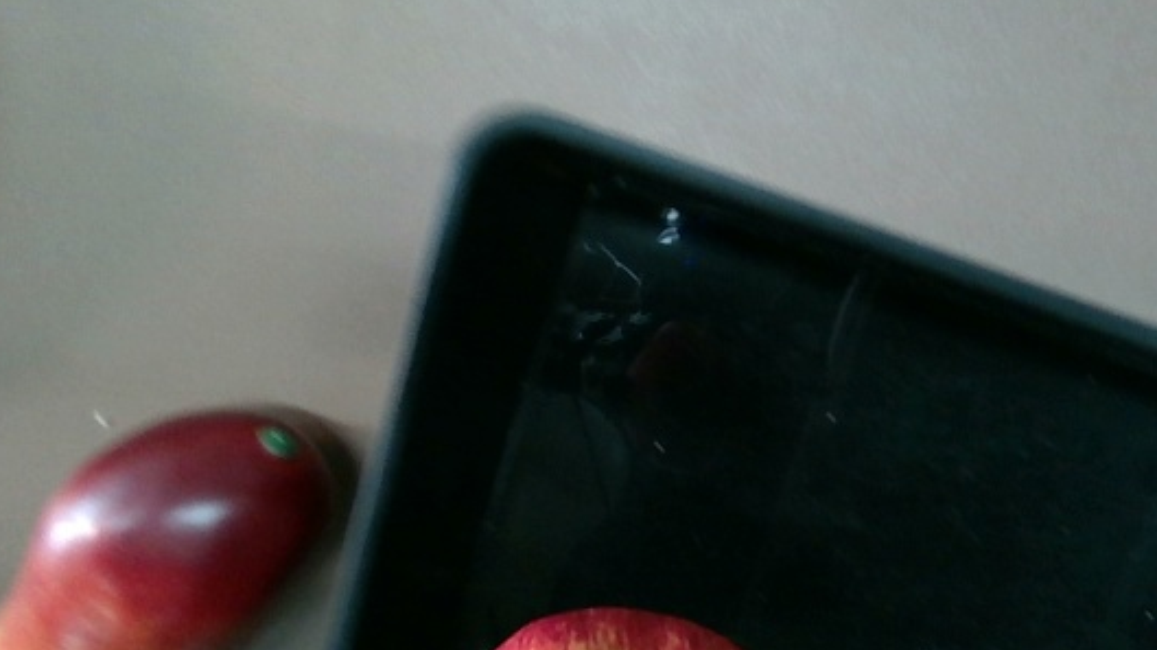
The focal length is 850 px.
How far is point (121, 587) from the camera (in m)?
0.21
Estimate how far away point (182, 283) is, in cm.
25.1
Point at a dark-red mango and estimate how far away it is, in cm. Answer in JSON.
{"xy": [158, 559], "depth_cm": 21.4}
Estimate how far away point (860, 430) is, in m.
0.25
